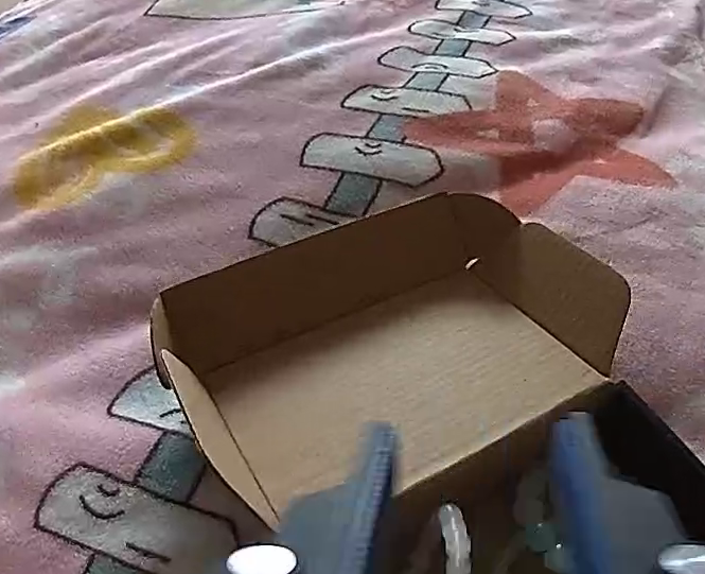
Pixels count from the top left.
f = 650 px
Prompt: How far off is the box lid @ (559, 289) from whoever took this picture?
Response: 27.8 centimeters

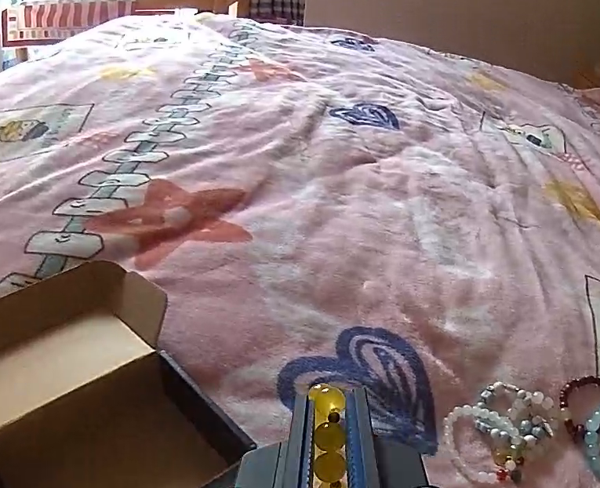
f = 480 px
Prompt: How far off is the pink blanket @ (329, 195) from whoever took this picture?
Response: 57.7 centimeters

